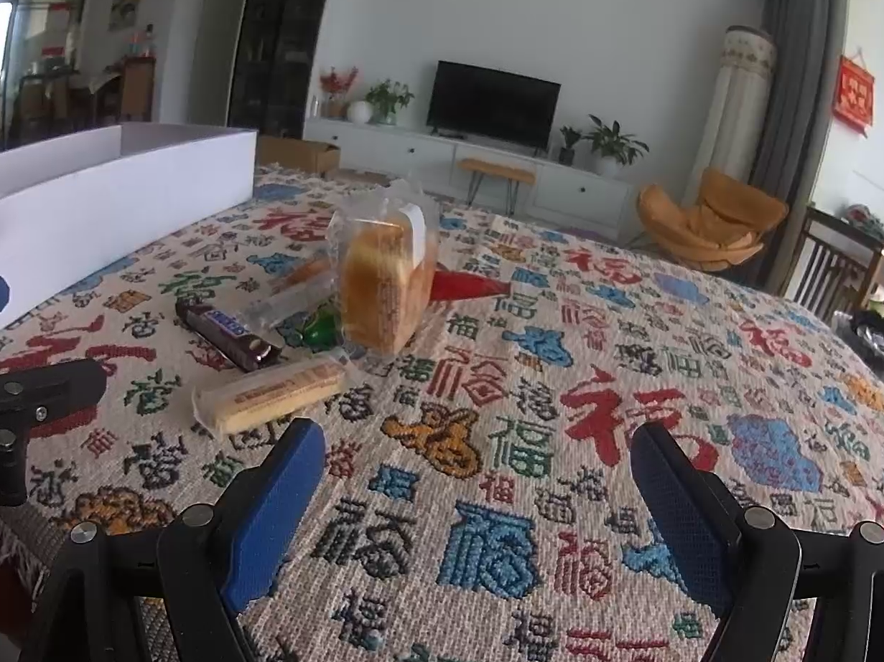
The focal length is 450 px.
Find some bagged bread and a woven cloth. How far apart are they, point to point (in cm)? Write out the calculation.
Bagged bread: pixel (385, 229), depth: about 26.8 cm
Woven cloth: pixel (477, 592), depth: about 16.0 cm
Offset in the image plane: about 17.7 cm
Depth offset = 26.8 - 16.0 = 10.8 cm
Distance = sqrt(offset in the image plane^2 + depth offset^2) = sqrt(17.7^2 + 10.8^2) = 20.7 cm
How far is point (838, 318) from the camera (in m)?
0.761
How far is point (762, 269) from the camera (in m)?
2.271
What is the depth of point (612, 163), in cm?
281.1
